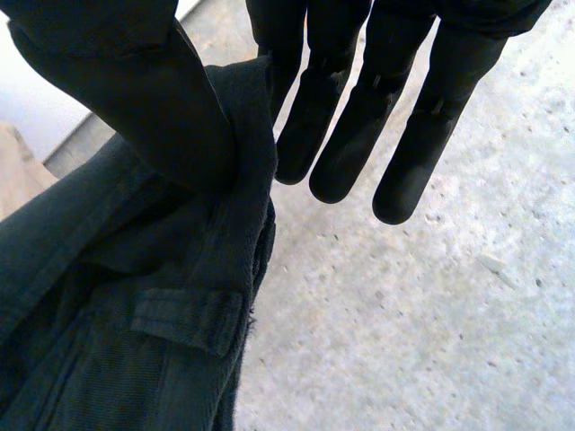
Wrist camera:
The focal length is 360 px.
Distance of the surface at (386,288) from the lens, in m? 0.623m.
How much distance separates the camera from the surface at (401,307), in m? 0.610m.
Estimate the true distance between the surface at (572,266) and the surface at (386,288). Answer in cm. 29.3cm.
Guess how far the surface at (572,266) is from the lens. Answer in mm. 563mm.
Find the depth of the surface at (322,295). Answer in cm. 64.7cm.
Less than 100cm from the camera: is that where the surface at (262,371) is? Yes.
